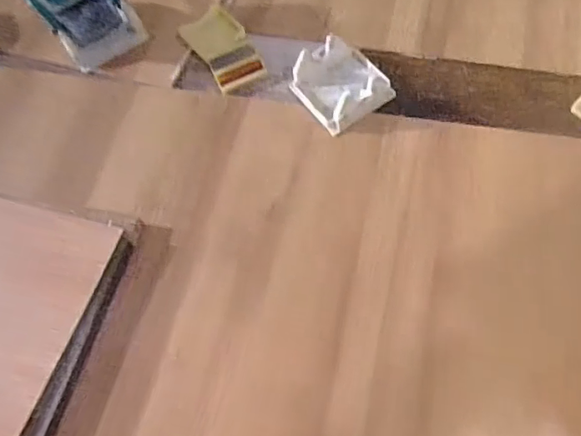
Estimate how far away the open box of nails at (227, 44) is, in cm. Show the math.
Edge pixels: (202, 16), (244, 85)
True span ≈ 11.5 cm
Span in pixels = sqrt((244 - 202)^2 + (85 - 16)^2) = 81 px
Focal length ≈ 530 px
Depth = focal length * true span / span in pixels = 530 * 11.5 / 81 = 75.2 cm
